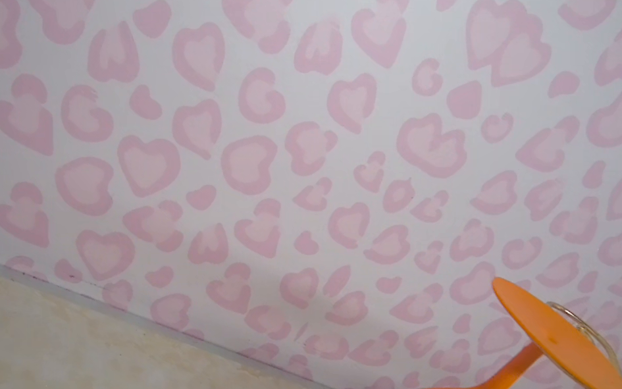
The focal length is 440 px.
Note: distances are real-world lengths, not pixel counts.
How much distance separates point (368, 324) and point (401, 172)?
0.235 meters

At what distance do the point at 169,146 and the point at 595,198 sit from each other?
58.4 cm

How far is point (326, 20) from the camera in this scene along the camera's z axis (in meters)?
0.494

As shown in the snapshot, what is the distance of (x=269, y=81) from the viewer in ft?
1.653

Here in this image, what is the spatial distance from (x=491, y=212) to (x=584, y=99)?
16.5 centimetres

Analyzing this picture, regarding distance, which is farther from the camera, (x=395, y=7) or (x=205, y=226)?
(x=205, y=226)

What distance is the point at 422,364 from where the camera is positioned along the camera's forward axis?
0.745 meters

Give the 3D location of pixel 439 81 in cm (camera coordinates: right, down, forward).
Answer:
(14.5, -12.2, 55.3)

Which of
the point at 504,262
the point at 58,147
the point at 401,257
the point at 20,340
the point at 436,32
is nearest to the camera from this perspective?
the point at 20,340

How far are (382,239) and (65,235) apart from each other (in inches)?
16.49

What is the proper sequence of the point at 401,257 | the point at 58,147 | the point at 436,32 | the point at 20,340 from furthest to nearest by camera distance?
1. the point at 401,257
2. the point at 436,32
3. the point at 58,147
4. the point at 20,340

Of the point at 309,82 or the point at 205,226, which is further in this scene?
the point at 205,226

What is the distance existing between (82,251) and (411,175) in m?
0.434

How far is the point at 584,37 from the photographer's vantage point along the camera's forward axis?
0.574 metres

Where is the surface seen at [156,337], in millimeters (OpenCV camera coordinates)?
(-204, 177, 547)

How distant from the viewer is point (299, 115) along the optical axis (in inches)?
20.79

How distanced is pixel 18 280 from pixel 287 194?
1.147ft

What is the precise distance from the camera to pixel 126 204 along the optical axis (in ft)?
1.707

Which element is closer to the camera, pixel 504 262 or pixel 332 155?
pixel 332 155

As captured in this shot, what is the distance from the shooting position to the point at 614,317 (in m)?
0.784

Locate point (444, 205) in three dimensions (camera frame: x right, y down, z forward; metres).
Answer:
(0.174, 0.016, 0.626)

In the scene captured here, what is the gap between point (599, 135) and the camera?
0.634 m

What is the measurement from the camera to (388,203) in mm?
605
